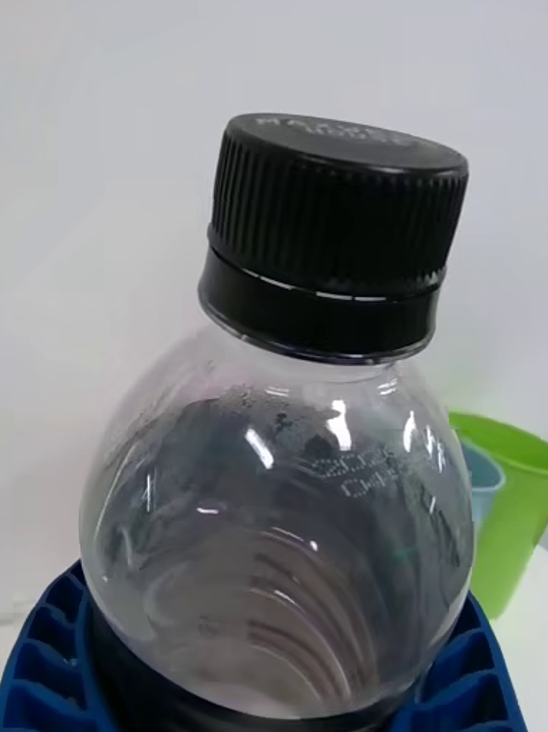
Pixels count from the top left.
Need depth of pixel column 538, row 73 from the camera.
About 0.583 metres
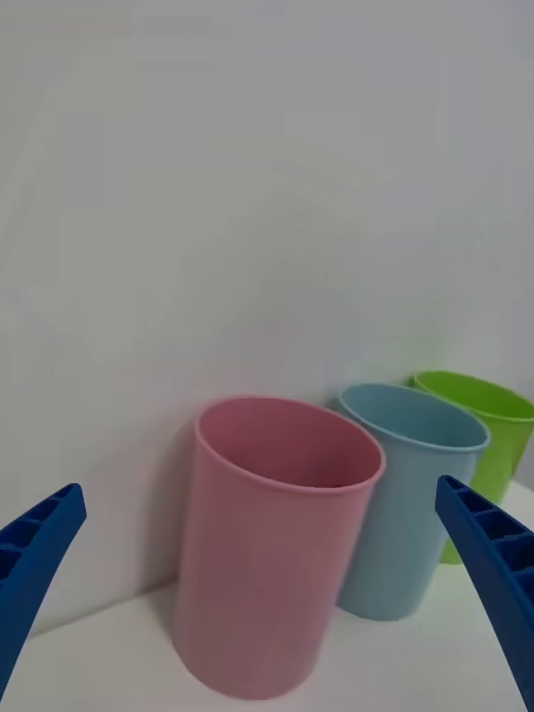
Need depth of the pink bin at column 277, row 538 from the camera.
About 0.342 metres
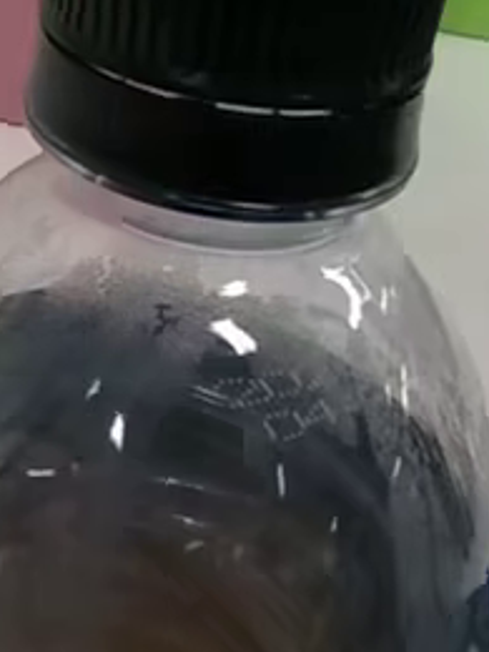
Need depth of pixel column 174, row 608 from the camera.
About 0.092 metres
